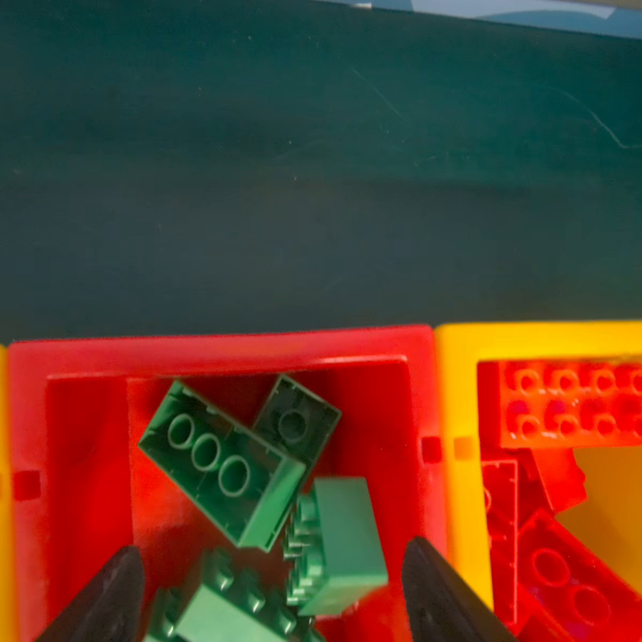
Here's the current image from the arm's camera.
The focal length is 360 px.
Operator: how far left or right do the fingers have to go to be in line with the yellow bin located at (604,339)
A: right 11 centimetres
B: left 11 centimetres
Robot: A: right 11 centimetres
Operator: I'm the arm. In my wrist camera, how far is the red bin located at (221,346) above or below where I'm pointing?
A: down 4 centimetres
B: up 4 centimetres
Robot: B: up 4 centimetres
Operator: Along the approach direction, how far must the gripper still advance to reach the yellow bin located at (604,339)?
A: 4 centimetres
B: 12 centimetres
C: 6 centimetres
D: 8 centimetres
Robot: A: 4 centimetres
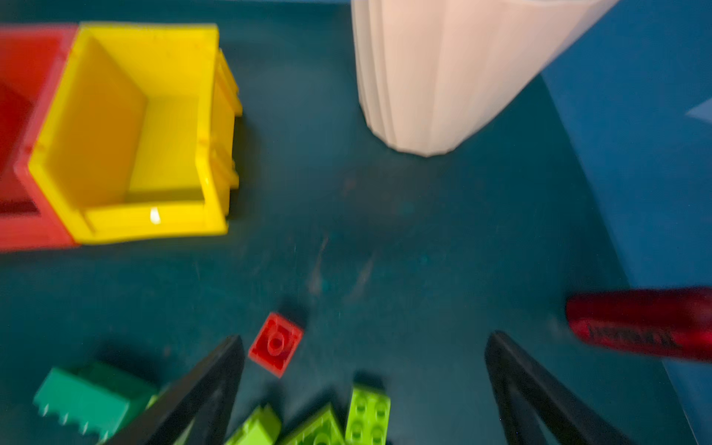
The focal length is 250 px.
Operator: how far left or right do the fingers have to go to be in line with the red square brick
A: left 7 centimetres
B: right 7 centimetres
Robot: A: left 7 centimetres
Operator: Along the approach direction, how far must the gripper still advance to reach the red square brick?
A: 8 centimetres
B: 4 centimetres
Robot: A: 8 centimetres
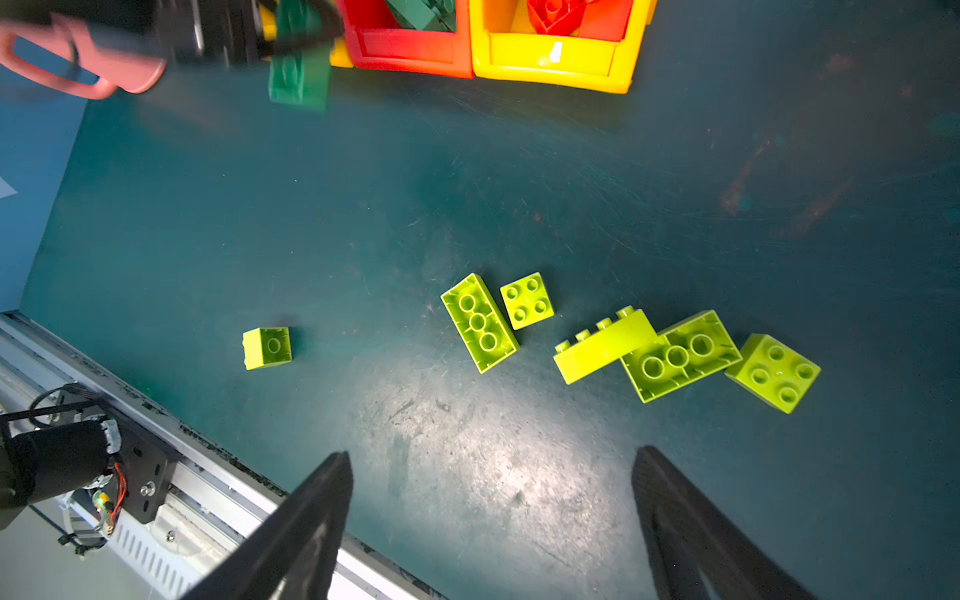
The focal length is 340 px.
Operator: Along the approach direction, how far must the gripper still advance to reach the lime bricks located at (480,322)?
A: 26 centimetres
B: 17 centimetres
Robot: B: 17 centimetres
